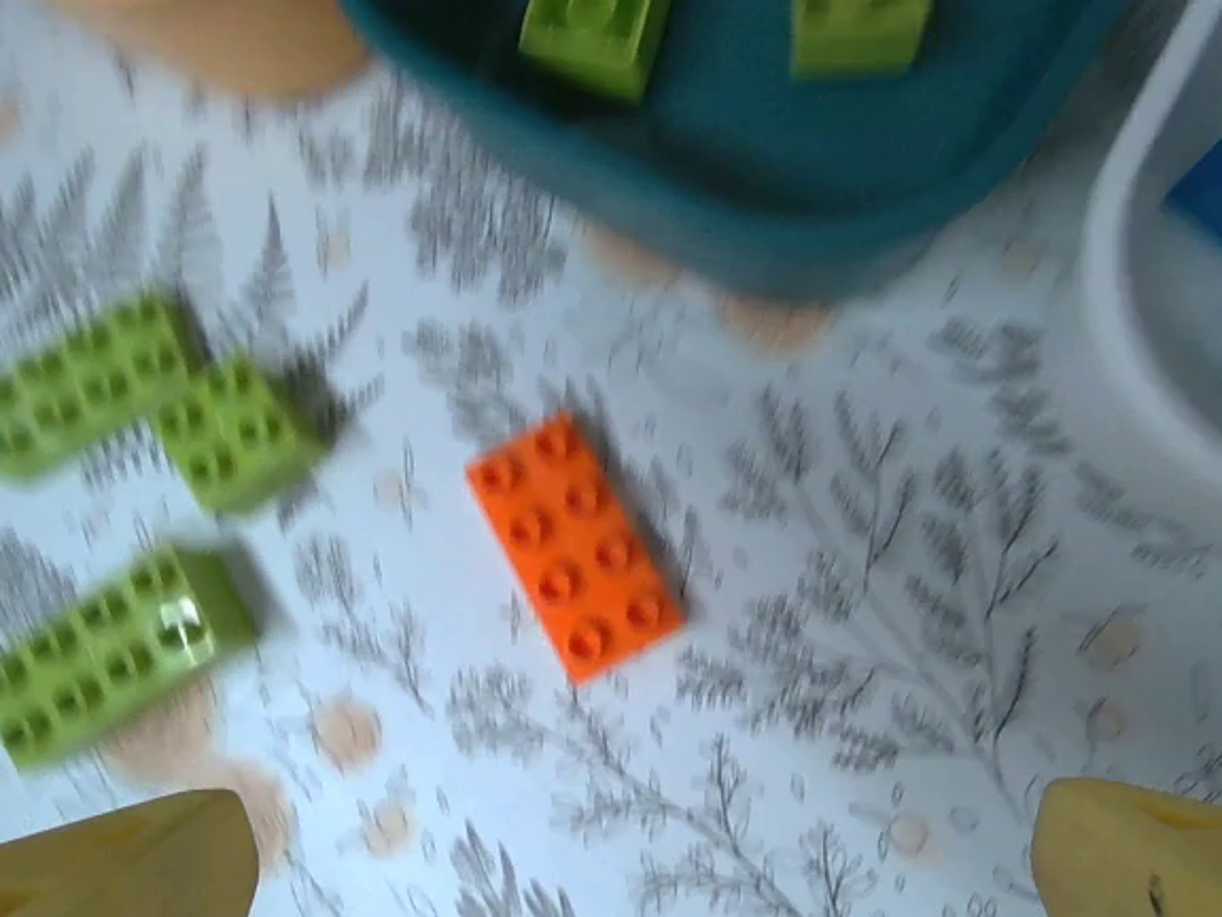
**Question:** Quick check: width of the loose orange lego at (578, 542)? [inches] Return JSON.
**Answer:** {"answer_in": 1.3}

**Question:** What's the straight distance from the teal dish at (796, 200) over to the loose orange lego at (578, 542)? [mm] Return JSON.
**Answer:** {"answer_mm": 108}

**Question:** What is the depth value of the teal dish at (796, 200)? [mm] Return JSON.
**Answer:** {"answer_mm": 220}

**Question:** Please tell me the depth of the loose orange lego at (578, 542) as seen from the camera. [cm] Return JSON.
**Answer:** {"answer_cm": 20.8}

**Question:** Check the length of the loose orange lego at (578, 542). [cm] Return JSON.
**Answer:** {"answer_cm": 6.3}

